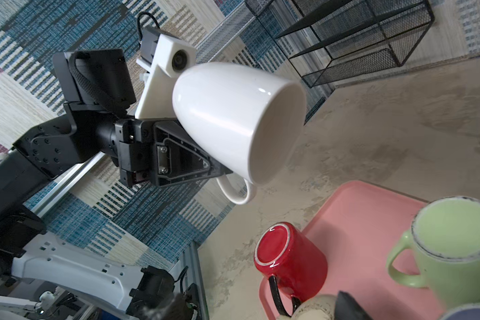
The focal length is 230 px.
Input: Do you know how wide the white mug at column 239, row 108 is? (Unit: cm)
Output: 9.0 cm
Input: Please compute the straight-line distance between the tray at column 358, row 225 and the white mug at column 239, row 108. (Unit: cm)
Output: roughly 29.9 cm
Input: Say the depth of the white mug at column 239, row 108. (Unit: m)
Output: Roughly 0.156 m from the viewpoint.
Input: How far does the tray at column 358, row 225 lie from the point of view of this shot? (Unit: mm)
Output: Looks like 368 mm.
